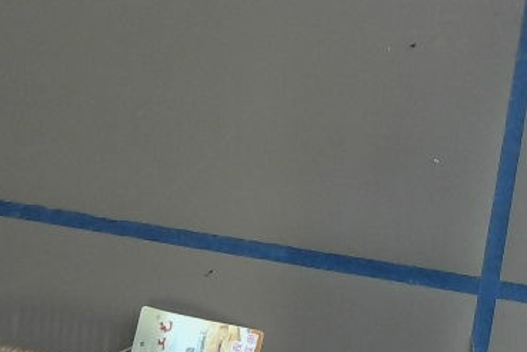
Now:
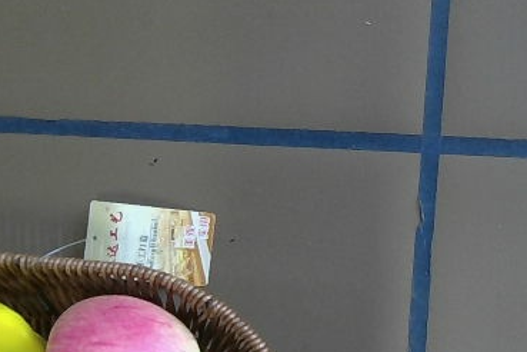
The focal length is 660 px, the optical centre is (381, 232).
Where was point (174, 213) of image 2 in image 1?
[224, 328]
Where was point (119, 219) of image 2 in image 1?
[168, 329]
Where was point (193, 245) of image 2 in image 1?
out of view
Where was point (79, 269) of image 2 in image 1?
out of view
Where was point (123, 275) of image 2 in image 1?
out of view
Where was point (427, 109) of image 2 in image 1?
[488, 252]
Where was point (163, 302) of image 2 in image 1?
out of view
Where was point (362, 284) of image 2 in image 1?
out of view
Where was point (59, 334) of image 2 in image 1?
out of view
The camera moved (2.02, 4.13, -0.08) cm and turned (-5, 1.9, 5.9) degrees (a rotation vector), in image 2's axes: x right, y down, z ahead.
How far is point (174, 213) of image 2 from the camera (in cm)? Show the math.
Same point in image 1: (224, 328)
Lens distortion: small
Corrected for the turn = (224, 328) rotated by (5, -1.9, -5.9) degrees = (210, 287)
Disparity in y = 287 − 213 = 74 px
Pixels from centre = 287 − 232 = 55 px
Depth = (focal length × move down − pixels from centre × move ahead) / disparity = (660 × 4.13 − 55 × (-0.08)) / 74 = (2725.8 − (-4.4)) / 74 = 2730.2 / 74 = 36.9 cm
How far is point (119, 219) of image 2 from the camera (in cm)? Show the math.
Same point in image 1: (168, 329)
Lens distortion: small
Corrected for the turn = (168, 329) rotated by (5, -1.9, -5.9) degrees = (154, 294)
Disparity in y = 294 − 219 = 75 px
Pixels from centre = 294 − 232 = 62 px
Depth = (focal length × move down − pixels from centre × move ahead) / disparity = (660 × 4.13 − 62 × (-0.08)) / 75 = (2725.8 − (-4.96)) / 75 = 2730.76 / 75 = 36.4 cm
